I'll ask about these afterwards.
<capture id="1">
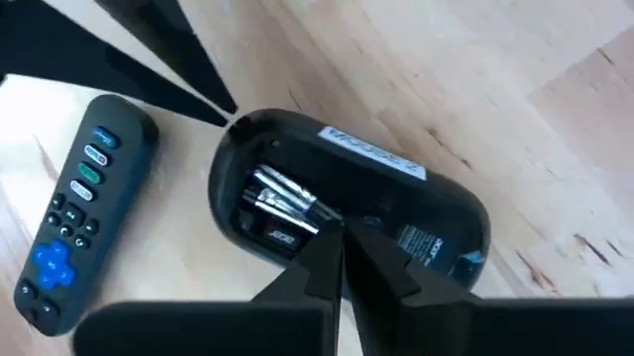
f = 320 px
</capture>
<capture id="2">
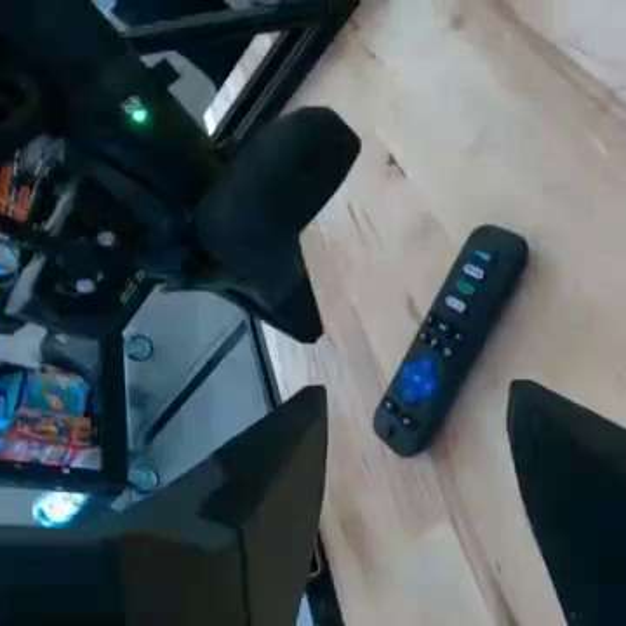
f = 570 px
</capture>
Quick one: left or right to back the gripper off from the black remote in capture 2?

left

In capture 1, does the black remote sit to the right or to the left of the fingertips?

left

